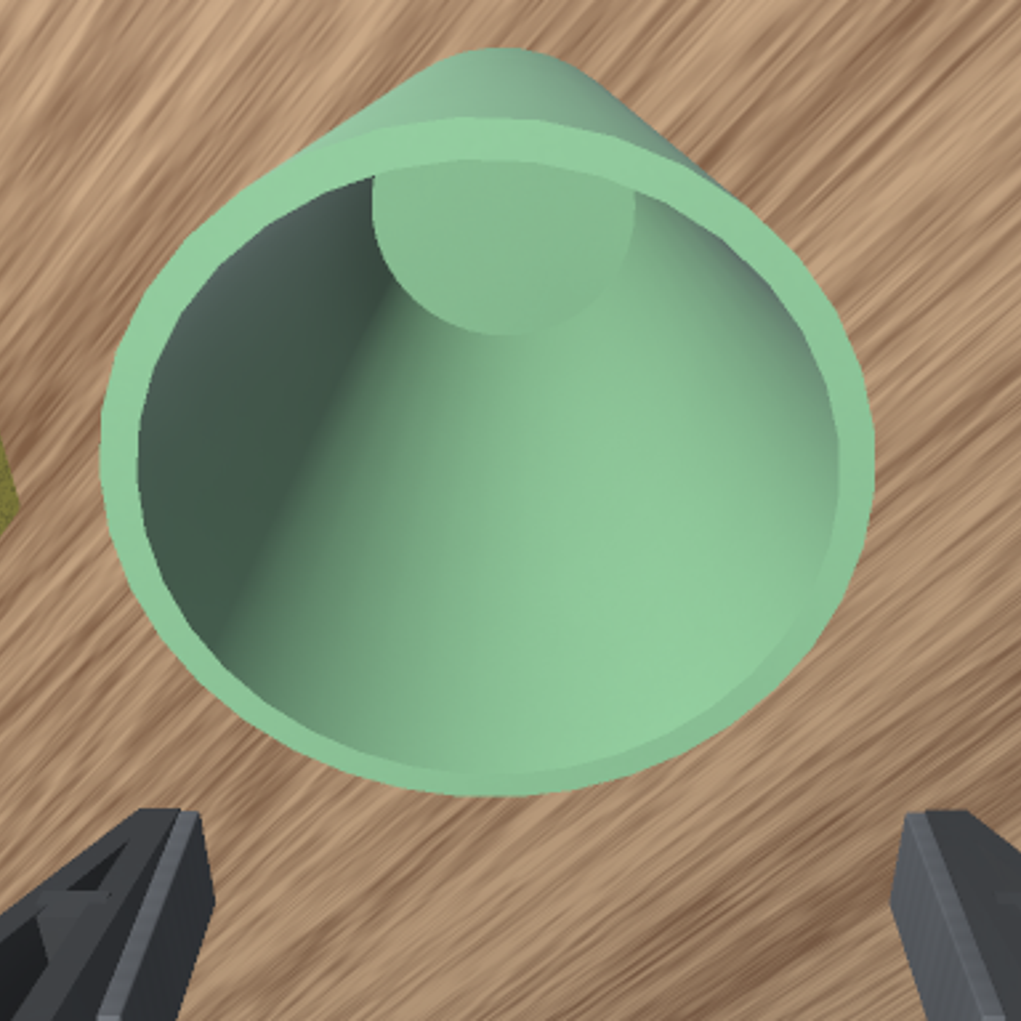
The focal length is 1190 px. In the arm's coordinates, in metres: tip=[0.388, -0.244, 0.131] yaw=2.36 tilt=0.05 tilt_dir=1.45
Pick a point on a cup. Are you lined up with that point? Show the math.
Cup: at (487, 442)
Going straight down, the gripper lands at: (535, 312)
Offset right in the picture ~ -0.007 m
Offset up in the picture ~ -0.007 m
Picture right, in the arm's axes = (cos(yaw), sin(yaw)) = (cos(2.36), sin(2.36)) = (-0.710, 0.704)
Picture up, in the arm's axes = (-sin(yaw), cos(yaw)) = (-0.704, -0.710)
Move = offset right * picture right + offset up * picture up = -0.007 * (-0.710, 0.704) + (-0.007) * (-0.704, -0.710) = (0.010, 0.000) m
Goal = tip + move = (0.388, -0.244) + (0.010, 0.000) = (0.398, -0.244) m
Distance to move = sqrt(0.010**2 + 0.000**2) = 0.010 m
Lined up (within 0.02 m)? 0.010 < 0.02, so yes
